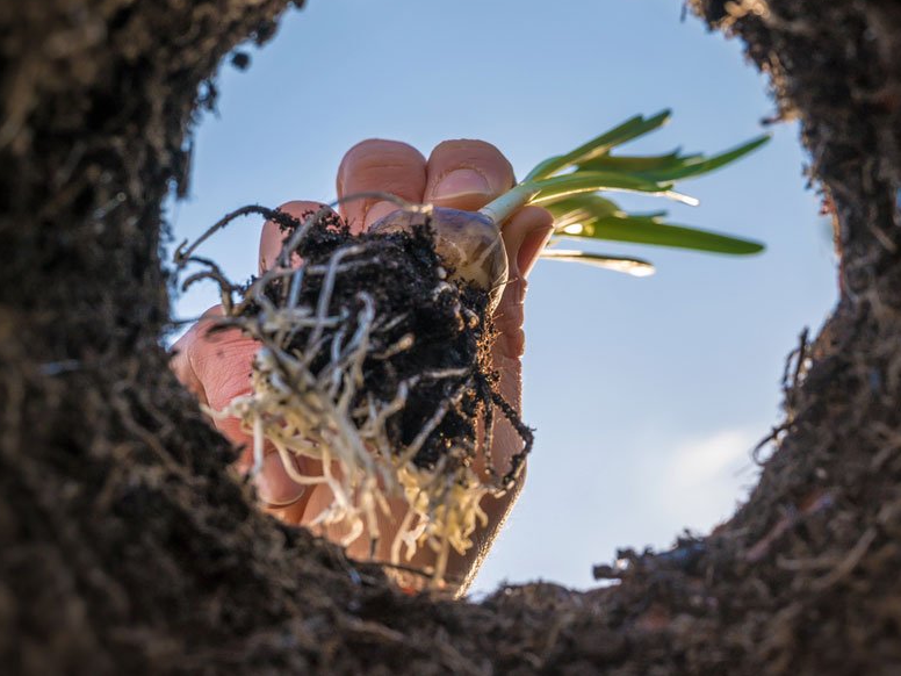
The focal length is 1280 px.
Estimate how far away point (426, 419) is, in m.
0.295
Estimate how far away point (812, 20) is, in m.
0.228
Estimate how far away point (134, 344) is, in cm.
23.6
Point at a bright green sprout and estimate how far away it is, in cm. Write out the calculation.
Location: (620, 177)
Edge pixels: (488, 205), (762, 246)
Size in the image = √((762 − 488)² + (246 − 205)²) = 277 px
Real size ≈ 8.0 cm
Depth = focal length × real size / size in the image = 1280 × 8.0 / 277 = 37.0 cm
